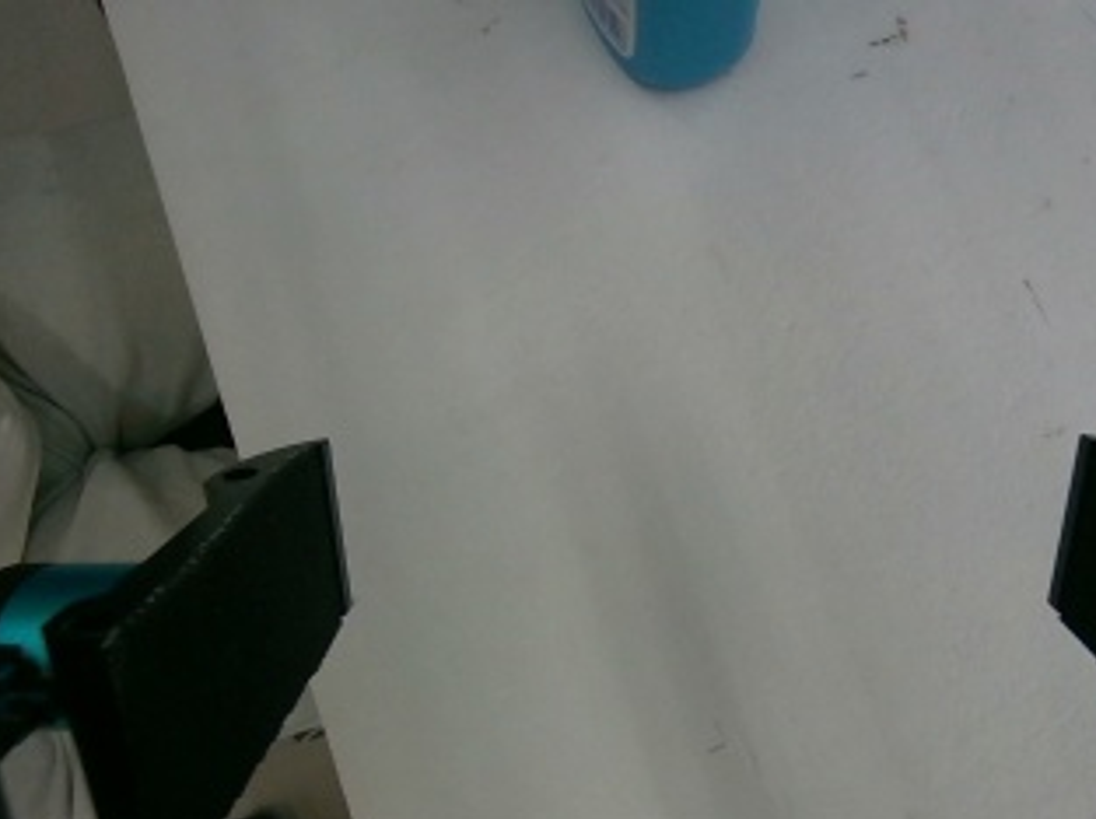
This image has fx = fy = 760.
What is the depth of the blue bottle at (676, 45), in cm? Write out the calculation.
Real size ≈ 4.3 cm
Edge pixels: (607, 45), (747, 45)
Size in pixels = 747 − 607 = 140 px
Depth = focal length × real size / size in pixels = 760 × 4.3 / 140 = 23.3 cm
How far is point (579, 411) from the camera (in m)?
0.227
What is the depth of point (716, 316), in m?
0.230
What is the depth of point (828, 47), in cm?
24.6
